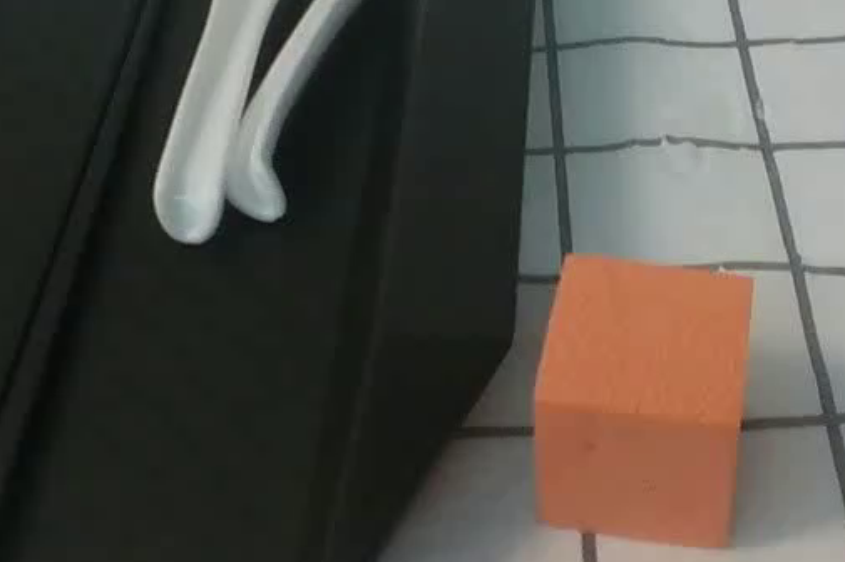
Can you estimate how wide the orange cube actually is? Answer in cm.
2.9

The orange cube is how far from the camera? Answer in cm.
21.7

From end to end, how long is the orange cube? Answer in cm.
4.2

